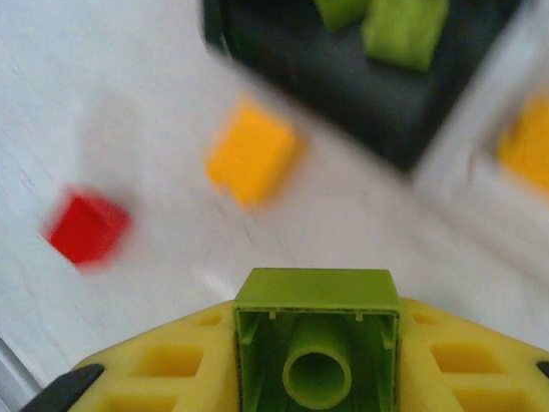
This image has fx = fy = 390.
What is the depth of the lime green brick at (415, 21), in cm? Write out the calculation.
Physical size ≈ 3.4 cm
Edge pixels: (369, 9), (441, 29)
Size in the image = √((441 − 369)² + (29 − 9)²) = 75 px
Depth = focal length × physical size / size in the image = 390 × 3.4 / 75 = 17.7 cm
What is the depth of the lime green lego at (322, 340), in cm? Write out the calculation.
Physical size ≈ 3.1 cm
Edge pixels: (237, 340), (399, 340)
Size in the image = 399 − 237 = 162 px
Depth = focal length × physical size / size in the image = 390 × 3.1 / 162 = 7.5 cm
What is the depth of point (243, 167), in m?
0.18
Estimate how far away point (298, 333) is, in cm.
7.8
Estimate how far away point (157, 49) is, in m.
0.23
